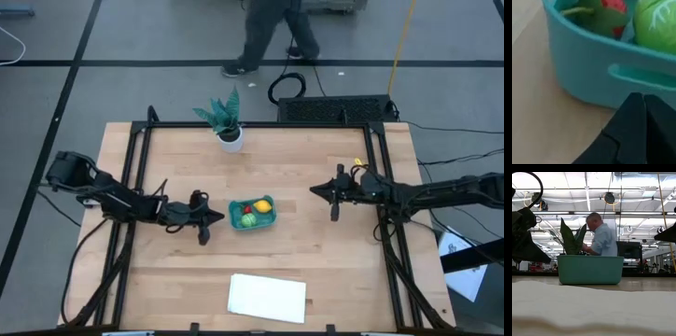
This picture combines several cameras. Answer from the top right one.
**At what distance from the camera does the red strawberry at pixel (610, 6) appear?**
Around 0.168 metres.

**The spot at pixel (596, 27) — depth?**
Around 0.168 metres.

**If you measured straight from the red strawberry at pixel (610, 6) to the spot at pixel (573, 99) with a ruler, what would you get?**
Around 0.054 metres.

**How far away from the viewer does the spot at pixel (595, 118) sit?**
Around 0.161 metres.

